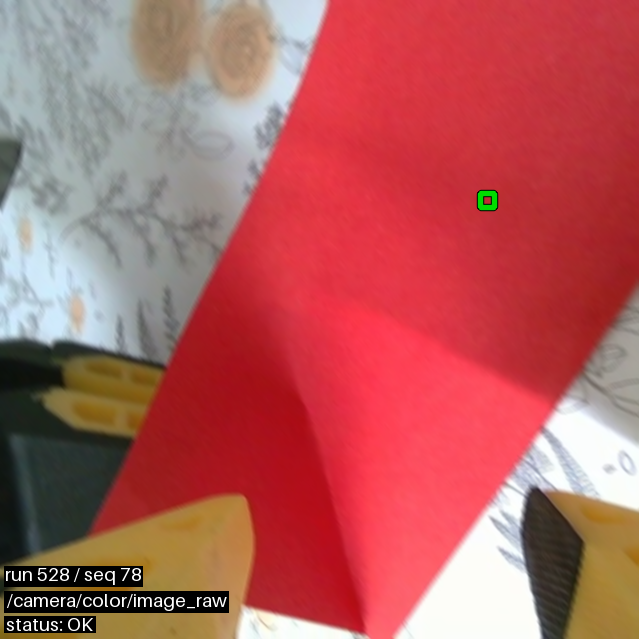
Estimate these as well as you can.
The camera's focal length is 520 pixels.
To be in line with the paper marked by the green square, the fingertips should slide 1 inch to the right.
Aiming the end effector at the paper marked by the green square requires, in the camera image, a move up.
